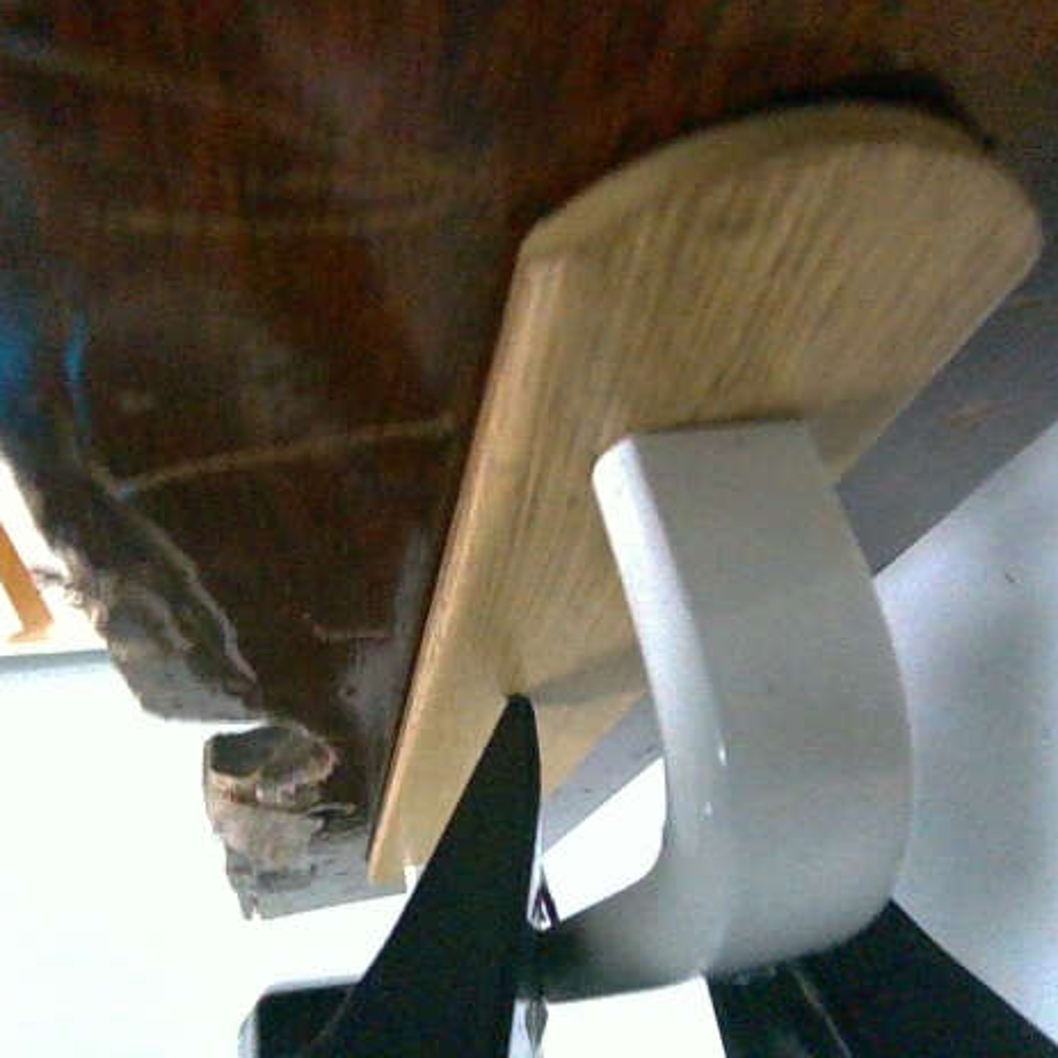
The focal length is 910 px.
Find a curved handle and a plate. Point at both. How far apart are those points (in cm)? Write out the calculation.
Curved handle: pixel (768, 691), depth ≈ 5.4 cm
Plate: pixel (723, 305), depth ≈ 5.0 cm
Difference across the image ≈ 2.2 cm
Depth difference = 5.4 - 5.0 = 0.4 cm
Distance = √(difference across the image² + depth difference²) = √(2.2² + 0.4²) = 2.2 cm
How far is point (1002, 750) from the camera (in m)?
0.245
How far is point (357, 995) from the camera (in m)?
0.062
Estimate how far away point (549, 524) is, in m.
0.067
